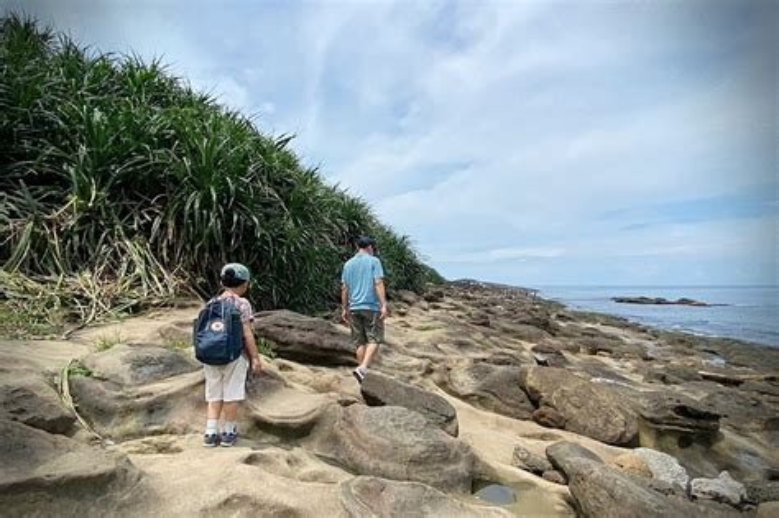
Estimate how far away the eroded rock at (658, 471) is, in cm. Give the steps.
Edges: (634, 454), (689, 475)
Real span ≈ 38.5 cm
Span in pixels = √((689 − 634)² + (475 − 454)²) = 59 px
Focal length ≈ 500 px
Distance from the camera = focal length × real span ÷ span in pixels = 500 × 38.5 ÷ 59 = 326.3 cm
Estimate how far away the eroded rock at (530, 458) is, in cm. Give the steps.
Edges: (512, 450), (552, 469)
Real span ≈ 27.1 cm
Span in pixels = √((552 − 512)² + (469 − 450)²) = 44 px
Distance from the camera = focal length × real span ÷ span in pixels = 500 × 27.1 ÷ 44 = 308.0 cm
